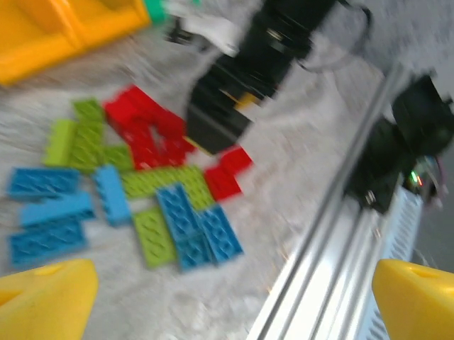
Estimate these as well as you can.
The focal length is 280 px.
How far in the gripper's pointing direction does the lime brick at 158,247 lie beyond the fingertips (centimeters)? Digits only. 16.5
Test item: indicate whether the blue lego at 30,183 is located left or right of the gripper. left
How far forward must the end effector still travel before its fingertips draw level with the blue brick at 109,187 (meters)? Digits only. 0.191
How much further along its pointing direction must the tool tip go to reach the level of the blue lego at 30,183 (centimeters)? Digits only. 18.4
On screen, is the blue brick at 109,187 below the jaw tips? no
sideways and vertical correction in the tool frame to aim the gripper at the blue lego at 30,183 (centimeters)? left by 21.4 and down by 6.6
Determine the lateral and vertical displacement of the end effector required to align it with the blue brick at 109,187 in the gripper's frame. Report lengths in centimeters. left by 13.3 and down by 7.3
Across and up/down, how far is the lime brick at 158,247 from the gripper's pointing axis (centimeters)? left by 8.1 and down by 13.3
